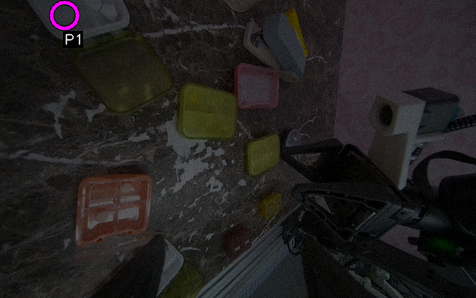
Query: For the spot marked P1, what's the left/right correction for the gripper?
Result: Maybe 14.2 cm left.
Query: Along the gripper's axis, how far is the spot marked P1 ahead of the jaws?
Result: Close to 11.0 cm.
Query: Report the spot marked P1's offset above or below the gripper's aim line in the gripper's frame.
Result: Jog 11.8 cm up.
